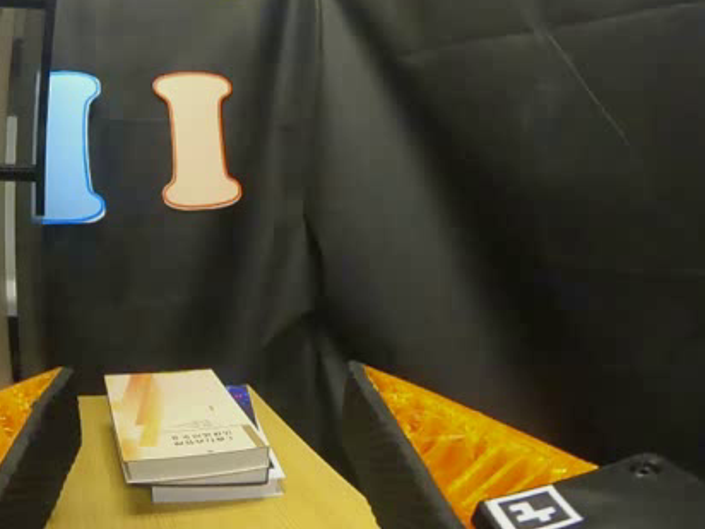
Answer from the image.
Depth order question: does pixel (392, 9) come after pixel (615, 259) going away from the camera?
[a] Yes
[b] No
a
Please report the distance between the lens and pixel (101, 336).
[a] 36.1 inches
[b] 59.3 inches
a
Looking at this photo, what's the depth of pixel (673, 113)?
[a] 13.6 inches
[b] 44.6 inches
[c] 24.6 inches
c
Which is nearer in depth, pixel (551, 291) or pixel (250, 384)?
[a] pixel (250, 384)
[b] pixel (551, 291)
b
